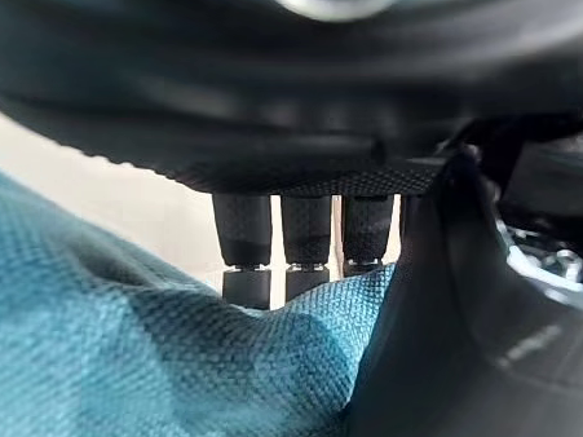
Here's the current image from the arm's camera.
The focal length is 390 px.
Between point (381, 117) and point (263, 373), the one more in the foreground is point (381, 117).
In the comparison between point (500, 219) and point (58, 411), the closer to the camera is point (500, 219).
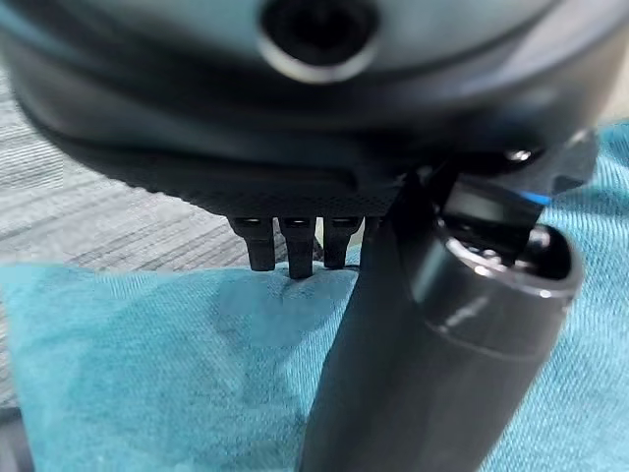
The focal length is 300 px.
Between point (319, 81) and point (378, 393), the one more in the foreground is point (319, 81).
